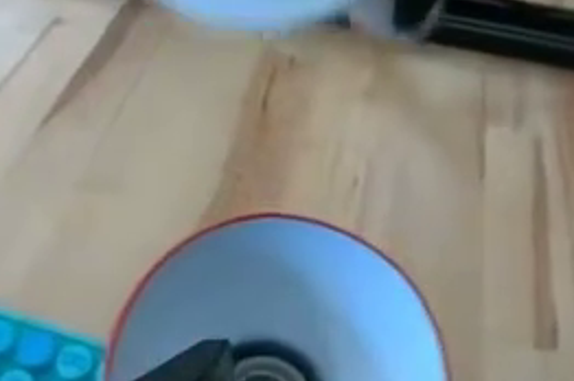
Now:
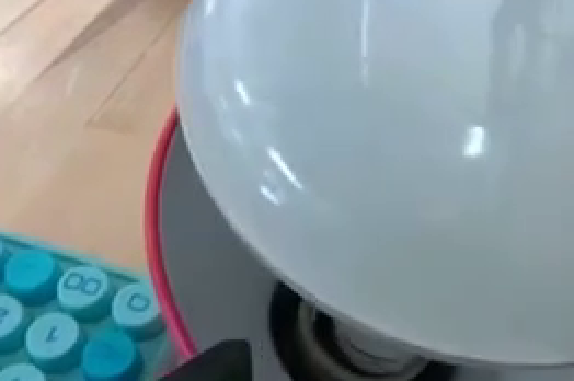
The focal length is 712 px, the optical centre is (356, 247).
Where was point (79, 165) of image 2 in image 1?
[68, 226]
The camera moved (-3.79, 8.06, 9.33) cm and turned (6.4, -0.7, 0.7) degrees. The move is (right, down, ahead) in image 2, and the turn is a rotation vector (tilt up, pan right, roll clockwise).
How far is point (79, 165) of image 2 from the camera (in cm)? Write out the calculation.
Match in image 1: (68, 226)
Lens distortion: small
Corrected for the turn = (68, 226) rotated by (-6.4, 0.7, -0.7) degrees = (77, 309)
Shift in y = 309 - 165 = 144 px
Pixels from centre = 309 - 247 = 62 px
Depth = (focal length * move down - pixels from centre * move ahead) / shift = (712 * 8.06 - 62 * 9.33) / 144 = (5738.72 - 578.46) / 144 = 5160.26 / 144 = 35.8 cm
